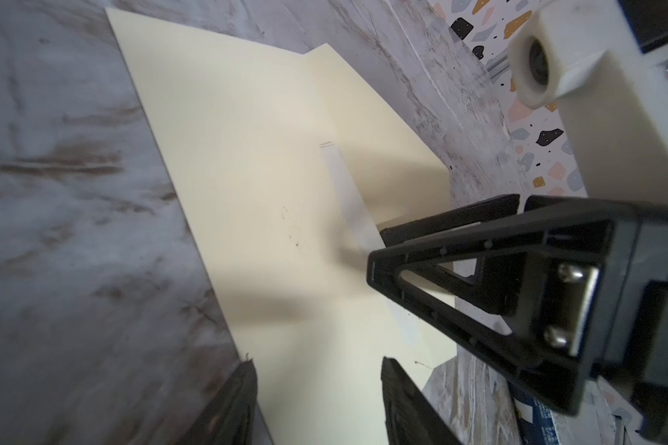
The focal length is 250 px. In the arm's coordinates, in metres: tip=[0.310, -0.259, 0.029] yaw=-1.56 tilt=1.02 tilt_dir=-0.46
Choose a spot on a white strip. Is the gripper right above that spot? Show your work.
White strip: at (346, 192)
Spot straight below the gripper: (291, 375)
Gap right in the picture ≈ 0.033 m
Gap up in the picture ≈ 0.094 m
Picture right, in the arm's axes = (cos(yaw), sin(yaw)) = (cos(-1.56), sin(-1.56)) = (0.011, -1.000)
Picture up, in the arm's axes = (-sin(yaw), cos(yaw)) = (1.000, 0.011)
Move = gap right × picture right + gap up × picture up = 0.033 × (0.011, -1.000) + 0.094 × (1.000, 0.011) = (0.094, -0.032) m
Target = tip + move = (0.310, -0.259) + (0.094, -0.032) = (0.404, -0.291) m
Distance to move = √(0.094² + (-0.032)²) = 0.099 m
Lined up (within 0.02 m)? 0.099 ≥ 0.02, so no
